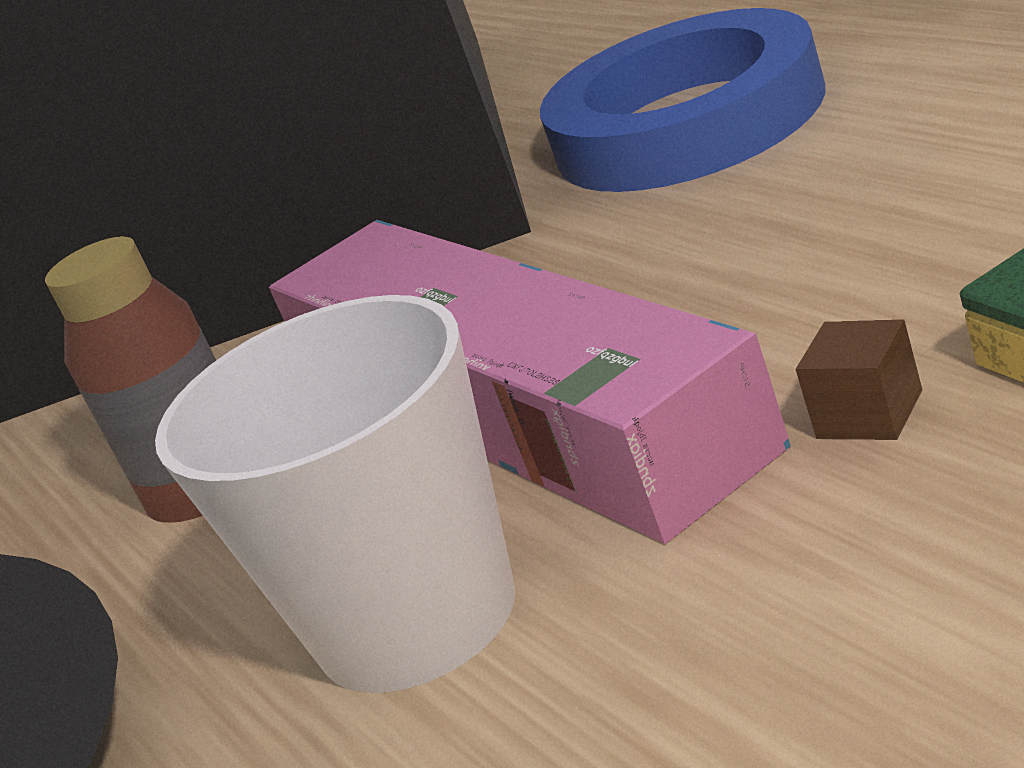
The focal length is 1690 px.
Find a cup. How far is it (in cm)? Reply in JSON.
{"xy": [364, 507], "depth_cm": 40.1}
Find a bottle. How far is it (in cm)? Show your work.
Pixel: (129, 359)
Edges: (90, 409), (208, 347)
Apparent span = sqrt((208 - 90)**2 + (409 - 347)**2) = 133 px
True span ~ 4.2 cm
Distance from the camera = focal length * true span / apparent span = 1690 * 4.2 / 133 = 53.4 cm
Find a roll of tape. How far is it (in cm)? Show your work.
Pixel: (693, 124)
Edges: (550, 145), (817, 56)
Apparent span = sqrt((817 - 550)**2 + (145 - 56)**2) = 281 px
True span ~ 10.9 cm
Distance from the camera = focal length * true span / apparent span = 1690 * 10.9 / 281 = 65.6 cm
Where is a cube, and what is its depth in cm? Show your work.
Pixel: (859, 380)
Edges: (856, 321), (860, 439)
Apparent span = sqrt((860 - 856)**2 + (439 - 321)**2) = 118 px
True span ~ 3.3 cm
Distance from the camera = focal length * true span / apparent span = 1690 * 3.3 / 118 = 47.3 cm
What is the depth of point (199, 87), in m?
0.615
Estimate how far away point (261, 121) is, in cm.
62.3
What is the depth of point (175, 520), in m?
0.553
